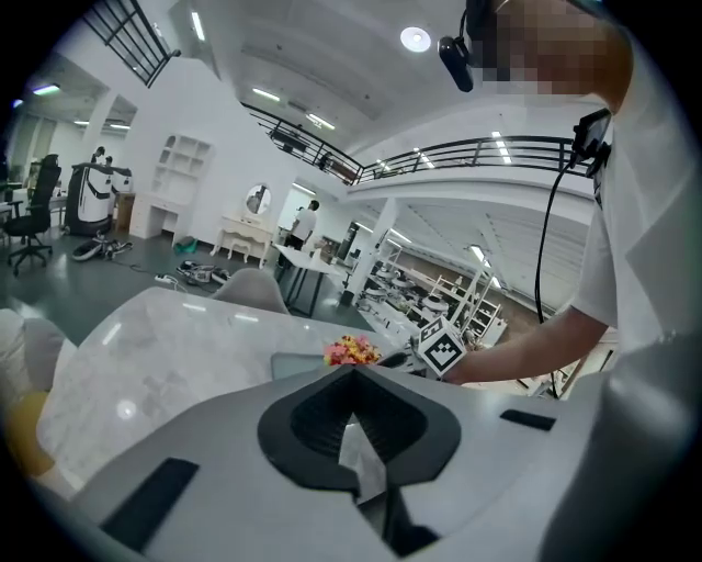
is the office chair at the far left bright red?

No, the office chair at the far left is black.

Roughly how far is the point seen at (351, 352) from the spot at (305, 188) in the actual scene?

The point seen at (351, 352) and the spot at (305, 188) sit about 584 cm from each other.

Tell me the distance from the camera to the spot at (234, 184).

The estimated depth of the spot at (234, 184) from the camera is 247 cm.

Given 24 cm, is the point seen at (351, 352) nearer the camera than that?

no

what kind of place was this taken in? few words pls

a large indoor workspace with a railed upper level

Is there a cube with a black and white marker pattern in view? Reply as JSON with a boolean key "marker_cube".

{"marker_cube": true}

